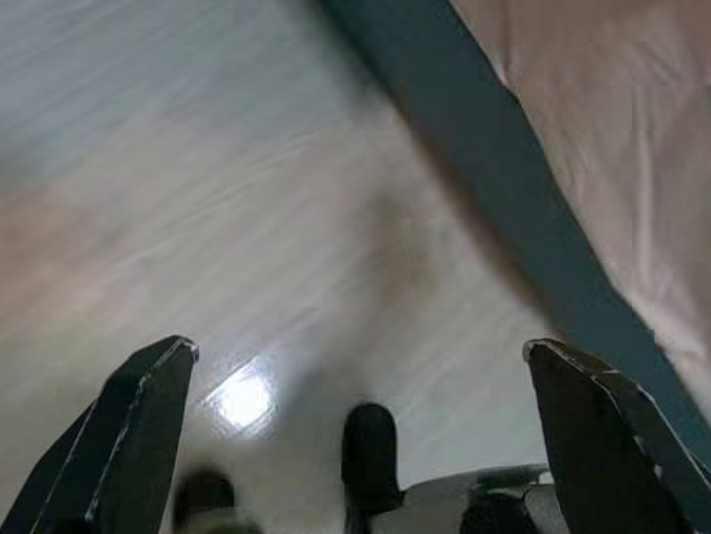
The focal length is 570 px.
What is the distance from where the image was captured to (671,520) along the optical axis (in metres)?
0.070

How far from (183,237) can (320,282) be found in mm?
171

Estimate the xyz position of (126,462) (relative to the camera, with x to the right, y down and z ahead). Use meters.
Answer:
(-0.031, 0.026, 0.073)

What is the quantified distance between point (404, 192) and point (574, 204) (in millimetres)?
246

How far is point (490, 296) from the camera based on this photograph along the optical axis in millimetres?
745

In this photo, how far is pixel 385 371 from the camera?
0.692m

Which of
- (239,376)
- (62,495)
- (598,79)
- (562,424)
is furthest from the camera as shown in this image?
(239,376)

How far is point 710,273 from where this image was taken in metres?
0.482

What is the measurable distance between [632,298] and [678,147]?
0.181 m

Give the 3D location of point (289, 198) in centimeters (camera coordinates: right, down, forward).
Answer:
(-8.2, -8.5, 69.8)

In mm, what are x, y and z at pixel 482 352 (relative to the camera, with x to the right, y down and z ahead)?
(161, 109, 729)

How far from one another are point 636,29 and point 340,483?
0.535 metres

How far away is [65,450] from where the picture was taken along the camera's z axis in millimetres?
71

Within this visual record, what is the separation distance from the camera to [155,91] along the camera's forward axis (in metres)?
0.690

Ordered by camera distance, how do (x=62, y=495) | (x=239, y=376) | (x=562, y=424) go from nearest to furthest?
1. (x=62, y=495)
2. (x=562, y=424)
3. (x=239, y=376)

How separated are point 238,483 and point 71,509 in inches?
24.07

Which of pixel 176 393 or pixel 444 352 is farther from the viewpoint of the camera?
pixel 444 352

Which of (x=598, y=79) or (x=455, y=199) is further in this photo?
(x=455, y=199)

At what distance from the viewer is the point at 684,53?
386 mm

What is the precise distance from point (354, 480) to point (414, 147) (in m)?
0.429

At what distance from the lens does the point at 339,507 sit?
2.144 ft

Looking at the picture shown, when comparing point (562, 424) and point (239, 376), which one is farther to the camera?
point (239, 376)

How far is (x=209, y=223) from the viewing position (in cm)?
66.6
